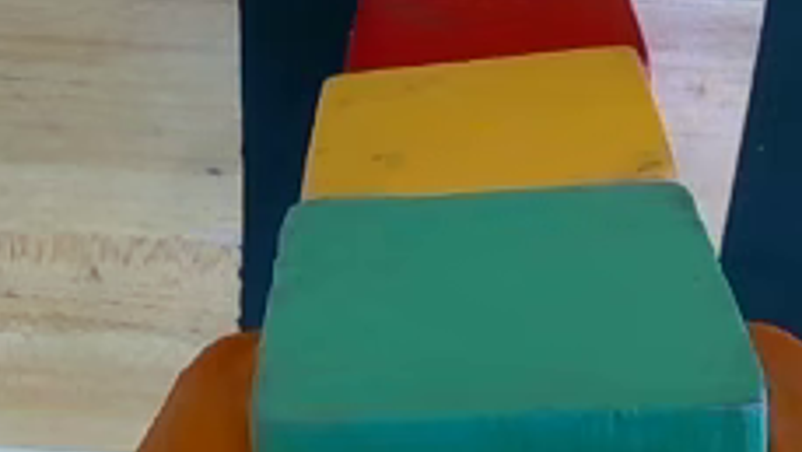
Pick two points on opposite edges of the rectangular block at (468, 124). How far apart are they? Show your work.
Physical span: about 3.8 cm
Edge pixels: (313, 135), (655, 112)
Span in the image = sqrt((655 - 313)^2 + (135 - 112)^2) = 343 px
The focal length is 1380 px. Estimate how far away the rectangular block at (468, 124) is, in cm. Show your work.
Depth = focal length * physical span / span in the image = 1380 * 3.8 / 343 = 15.3 cm
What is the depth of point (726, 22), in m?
0.215
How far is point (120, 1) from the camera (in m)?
0.216
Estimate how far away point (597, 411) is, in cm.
10.9
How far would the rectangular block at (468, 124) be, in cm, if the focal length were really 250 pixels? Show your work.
Depth = focal length * physical span / span in the image = 250 * 3.8 / 343 = 2.8 cm
